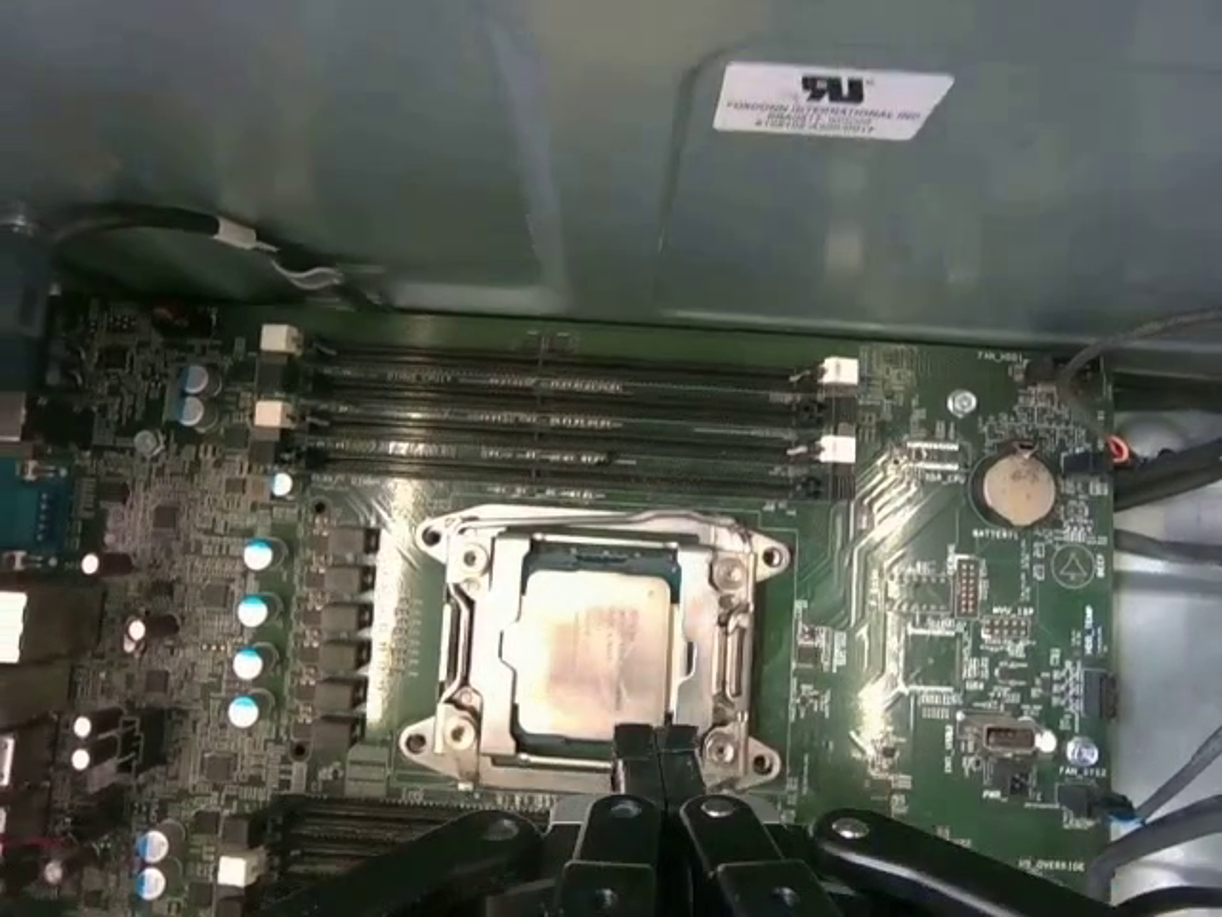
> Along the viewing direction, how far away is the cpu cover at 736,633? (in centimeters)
Looks like 20.1 centimeters.
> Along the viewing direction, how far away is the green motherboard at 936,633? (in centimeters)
Looks like 20.8 centimeters.
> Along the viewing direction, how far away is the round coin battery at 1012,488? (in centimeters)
Looks like 20.5 centimeters.
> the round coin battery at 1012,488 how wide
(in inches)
It measures about 0.9 inches.
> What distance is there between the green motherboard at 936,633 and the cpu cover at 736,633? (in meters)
About 0.057 meters.
